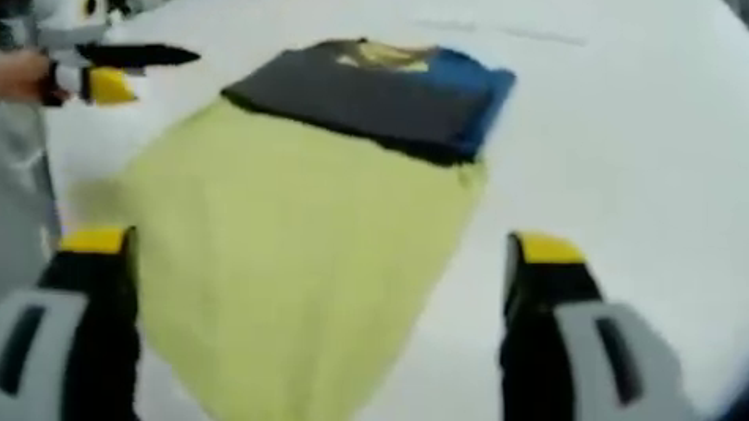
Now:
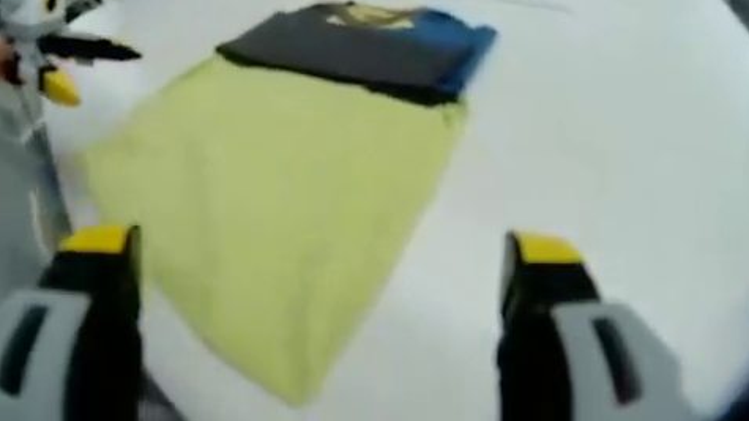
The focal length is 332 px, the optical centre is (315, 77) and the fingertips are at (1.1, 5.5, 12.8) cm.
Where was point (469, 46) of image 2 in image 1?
[487, 92]
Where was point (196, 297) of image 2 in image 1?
[195, 358]
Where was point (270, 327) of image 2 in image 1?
[272, 392]
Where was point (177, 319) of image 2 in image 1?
[174, 382]
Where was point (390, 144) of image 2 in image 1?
[403, 209]
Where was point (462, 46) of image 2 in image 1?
[480, 93]
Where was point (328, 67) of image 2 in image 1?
[339, 116]
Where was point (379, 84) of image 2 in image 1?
[392, 139]
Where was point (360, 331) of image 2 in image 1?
[366, 402]
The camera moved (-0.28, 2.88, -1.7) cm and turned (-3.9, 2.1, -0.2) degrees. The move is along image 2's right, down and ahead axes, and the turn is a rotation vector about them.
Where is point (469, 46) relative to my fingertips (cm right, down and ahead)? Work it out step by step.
In image 1: (487, 92)
Lens distortion: too large to triangulate
Depth by eye ≈ 32.8 cm
Right of the camera ≈ 16.5 cm
Down from the camera ≈ -3.4 cm
Offset = (right, down, depth) - fingertips = (16.5, -3.4, 32.8) - (1.1, 5.5, 12.8) = (15.4, -8.9, 20.0) cm
Would closing now pinch that exact spot? no
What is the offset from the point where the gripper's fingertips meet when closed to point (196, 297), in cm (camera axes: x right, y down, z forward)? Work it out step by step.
In image 1: (195, 358)
Lens distortion: too large to triangulate
Depth by eye ≈ 16.4 cm
Right of the camera ≈ -7.4 cm
Down from the camera ≈ 13.7 cm
Offset = (right, down, depth) - fingertips = (-7.4, 13.7, 16.4) - (1.1, 5.5, 12.8) = (-8.5, 8.2, 3.6) cm
Would closing now pinch that exact spot? no
